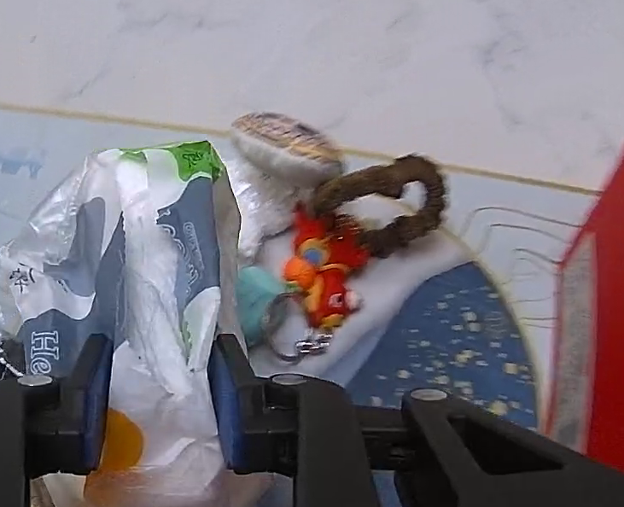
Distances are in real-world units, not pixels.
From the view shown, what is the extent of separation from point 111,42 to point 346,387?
0.269 m

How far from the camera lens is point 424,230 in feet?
0.976

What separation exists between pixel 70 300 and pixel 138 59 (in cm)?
26.8

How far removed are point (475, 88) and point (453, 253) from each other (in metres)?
0.118

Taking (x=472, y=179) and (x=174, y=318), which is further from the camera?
(x=472, y=179)

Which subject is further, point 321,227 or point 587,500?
point 321,227

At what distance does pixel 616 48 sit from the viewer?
1.311 feet

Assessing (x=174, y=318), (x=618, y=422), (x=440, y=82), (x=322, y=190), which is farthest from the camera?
(x=440, y=82)

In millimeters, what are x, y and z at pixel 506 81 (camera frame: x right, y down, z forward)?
(125, -103, 377)

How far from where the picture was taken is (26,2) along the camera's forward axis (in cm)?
41.3

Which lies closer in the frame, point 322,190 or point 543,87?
point 322,190

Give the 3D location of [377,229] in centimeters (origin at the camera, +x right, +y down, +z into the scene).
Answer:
(3.3, -1.2, 32.2)

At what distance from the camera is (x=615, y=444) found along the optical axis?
19.4 cm

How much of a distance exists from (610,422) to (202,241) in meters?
0.158

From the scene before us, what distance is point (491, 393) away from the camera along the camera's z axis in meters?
0.280

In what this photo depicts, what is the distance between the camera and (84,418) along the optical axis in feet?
0.305

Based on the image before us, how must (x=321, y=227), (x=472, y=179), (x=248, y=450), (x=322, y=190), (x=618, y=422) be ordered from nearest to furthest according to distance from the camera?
1. (x=248, y=450)
2. (x=618, y=422)
3. (x=322, y=190)
4. (x=321, y=227)
5. (x=472, y=179)

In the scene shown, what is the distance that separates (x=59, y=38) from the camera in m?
0.392

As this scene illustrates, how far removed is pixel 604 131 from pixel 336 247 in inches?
7.74

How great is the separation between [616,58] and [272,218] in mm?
276

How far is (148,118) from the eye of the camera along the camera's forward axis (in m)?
0.355

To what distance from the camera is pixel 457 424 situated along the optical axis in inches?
3.61

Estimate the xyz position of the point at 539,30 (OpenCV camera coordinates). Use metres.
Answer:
(0.164, -0.146, 0.404)
